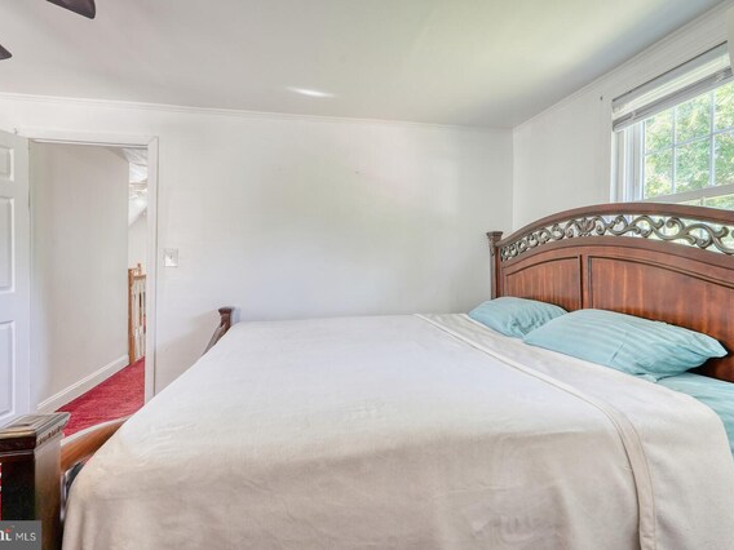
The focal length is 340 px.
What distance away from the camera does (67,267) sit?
283cm

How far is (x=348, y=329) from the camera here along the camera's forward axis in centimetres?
204

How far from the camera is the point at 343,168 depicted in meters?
2.70

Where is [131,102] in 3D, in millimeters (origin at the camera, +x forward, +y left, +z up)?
(2383, 1673, 1225)

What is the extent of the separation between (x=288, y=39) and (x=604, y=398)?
2.00 metres

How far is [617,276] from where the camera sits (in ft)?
5.50

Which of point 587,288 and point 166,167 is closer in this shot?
point 587,288

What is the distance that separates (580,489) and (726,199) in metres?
1.54

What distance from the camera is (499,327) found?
2.01 metres

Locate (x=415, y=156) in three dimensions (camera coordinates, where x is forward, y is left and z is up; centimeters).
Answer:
(281, -41, 99)

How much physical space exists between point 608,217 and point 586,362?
1.03 metres

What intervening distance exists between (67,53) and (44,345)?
6.86 feet

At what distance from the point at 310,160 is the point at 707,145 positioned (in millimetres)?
2318

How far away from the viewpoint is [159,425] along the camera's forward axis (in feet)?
2.75

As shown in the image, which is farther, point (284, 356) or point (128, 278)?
point (128, 278)

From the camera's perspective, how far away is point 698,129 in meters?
1.62

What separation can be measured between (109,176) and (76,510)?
3722 mm

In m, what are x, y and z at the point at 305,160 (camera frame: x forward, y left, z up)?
(2.64, 0.48, 0.90)

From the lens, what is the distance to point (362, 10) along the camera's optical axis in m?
1.48

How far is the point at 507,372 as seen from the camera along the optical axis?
4.08 feet

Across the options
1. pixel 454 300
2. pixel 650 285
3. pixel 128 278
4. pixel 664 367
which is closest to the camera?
pixel 664 367

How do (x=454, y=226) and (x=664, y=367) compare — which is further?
(x=454, y=226)

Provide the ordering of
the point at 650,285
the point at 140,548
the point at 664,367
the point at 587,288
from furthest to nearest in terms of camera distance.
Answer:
the point at 587,288 → the point at 650,285 → the point at 664,367 → the point at 140,548
